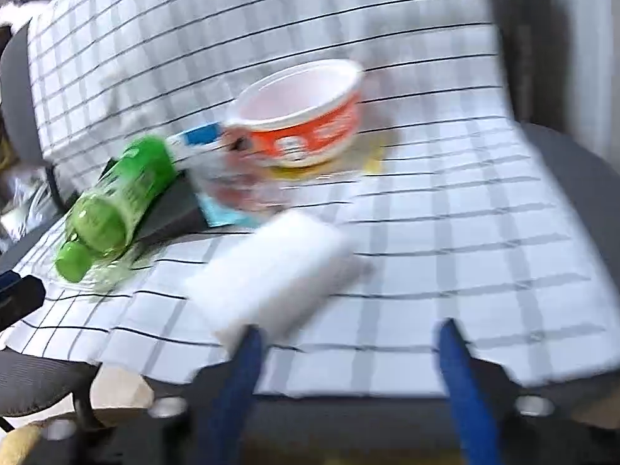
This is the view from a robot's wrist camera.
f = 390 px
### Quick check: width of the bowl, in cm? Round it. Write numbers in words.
twelve centimetres

